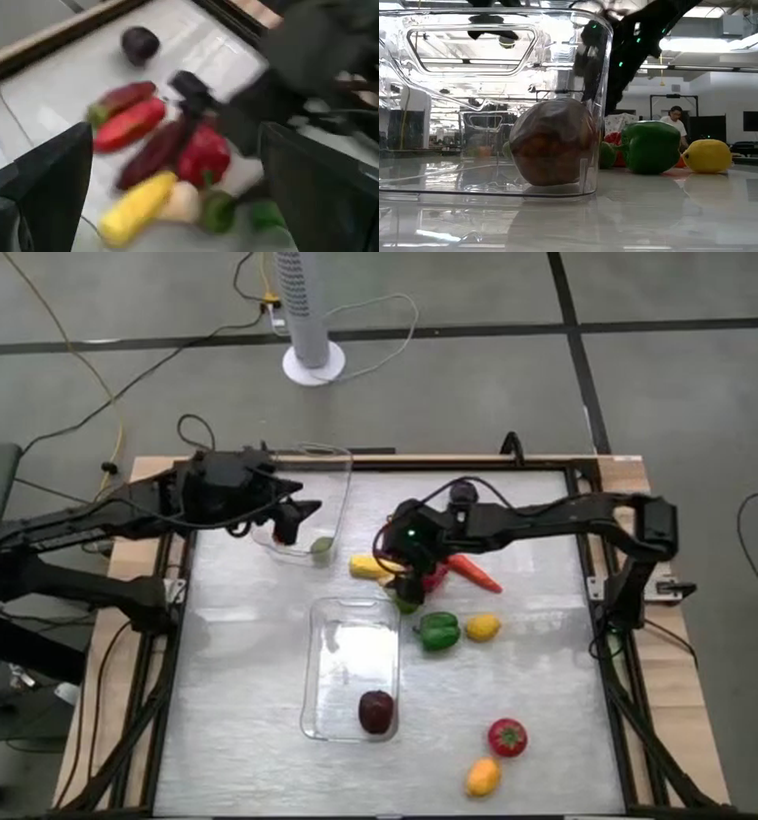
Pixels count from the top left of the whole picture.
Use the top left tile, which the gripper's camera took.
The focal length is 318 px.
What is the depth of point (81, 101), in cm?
46.9
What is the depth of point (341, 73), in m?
0.230
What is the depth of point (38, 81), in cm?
46.4
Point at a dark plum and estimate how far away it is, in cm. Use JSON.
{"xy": [140, 44], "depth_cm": 50.5}
